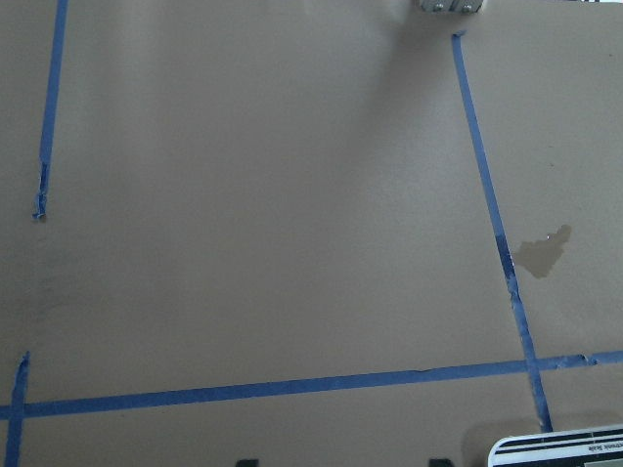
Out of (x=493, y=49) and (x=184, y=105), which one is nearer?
(x=184, y=105)

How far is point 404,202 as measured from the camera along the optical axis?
417mm

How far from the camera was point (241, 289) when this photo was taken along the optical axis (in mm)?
373

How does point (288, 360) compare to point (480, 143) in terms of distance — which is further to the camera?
point (480, 143)

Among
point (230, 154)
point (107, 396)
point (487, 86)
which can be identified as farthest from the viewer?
point (487, 86)

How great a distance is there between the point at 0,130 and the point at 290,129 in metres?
0.253

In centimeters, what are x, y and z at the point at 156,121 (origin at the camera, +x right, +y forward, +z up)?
(-14.0, 41.5, 10.2)

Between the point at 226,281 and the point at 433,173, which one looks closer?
the point at 226,281

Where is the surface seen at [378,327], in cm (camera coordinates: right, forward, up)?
(5.6, 37.6, -7.8)

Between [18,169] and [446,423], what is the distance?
16.12 inches

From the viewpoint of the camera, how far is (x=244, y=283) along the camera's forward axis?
0.375m

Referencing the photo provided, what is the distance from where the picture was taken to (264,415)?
1.126 feet

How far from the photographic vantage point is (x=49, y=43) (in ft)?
1.404

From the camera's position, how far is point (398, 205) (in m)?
0.416

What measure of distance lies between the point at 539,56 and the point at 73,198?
1.611 ft

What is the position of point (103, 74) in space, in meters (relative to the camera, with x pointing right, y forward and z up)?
(-0.194, 0.424, 0.148)

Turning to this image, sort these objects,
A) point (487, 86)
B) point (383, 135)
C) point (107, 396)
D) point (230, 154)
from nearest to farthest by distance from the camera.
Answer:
1. point (107, 396)
2. point (230, 154)
3. point (383, 135)
4. point (487, 86)

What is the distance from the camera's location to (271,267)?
15.06 inches

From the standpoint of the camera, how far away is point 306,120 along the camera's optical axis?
43.4 centimetres

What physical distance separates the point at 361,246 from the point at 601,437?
0.237 metres

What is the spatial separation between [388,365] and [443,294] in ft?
0.260

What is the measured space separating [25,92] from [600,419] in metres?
0.570

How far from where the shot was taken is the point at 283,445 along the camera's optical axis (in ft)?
1.108
